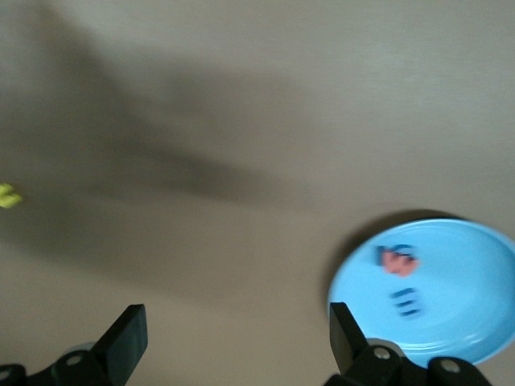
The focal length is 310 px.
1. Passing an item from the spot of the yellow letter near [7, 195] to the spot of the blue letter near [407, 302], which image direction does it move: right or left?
Right.
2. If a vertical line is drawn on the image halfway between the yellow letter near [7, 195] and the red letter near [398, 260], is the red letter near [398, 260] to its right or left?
Right.
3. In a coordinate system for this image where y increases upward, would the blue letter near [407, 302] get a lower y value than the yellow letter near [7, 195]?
Yes.
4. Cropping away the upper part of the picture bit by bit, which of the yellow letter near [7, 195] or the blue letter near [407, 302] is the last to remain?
The blue letter.
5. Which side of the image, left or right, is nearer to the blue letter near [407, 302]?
Right.
